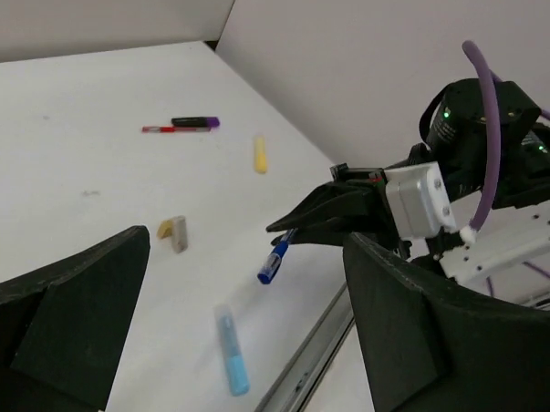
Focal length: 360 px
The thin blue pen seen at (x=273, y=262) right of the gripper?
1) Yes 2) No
1
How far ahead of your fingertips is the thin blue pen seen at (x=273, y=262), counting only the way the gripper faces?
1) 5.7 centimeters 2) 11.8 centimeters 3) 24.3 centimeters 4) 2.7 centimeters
1
